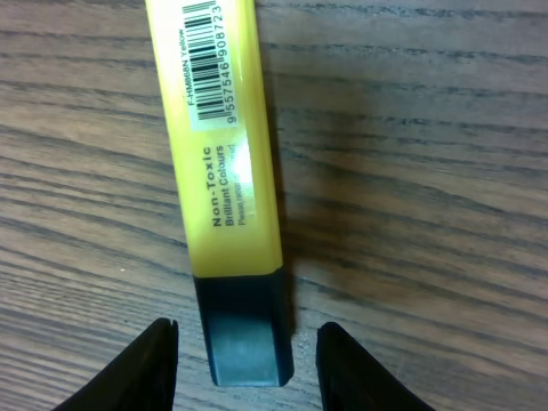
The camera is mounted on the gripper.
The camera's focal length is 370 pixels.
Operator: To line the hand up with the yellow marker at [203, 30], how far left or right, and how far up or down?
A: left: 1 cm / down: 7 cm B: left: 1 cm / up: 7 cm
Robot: B
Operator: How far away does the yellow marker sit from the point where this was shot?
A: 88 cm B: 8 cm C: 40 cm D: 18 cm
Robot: B
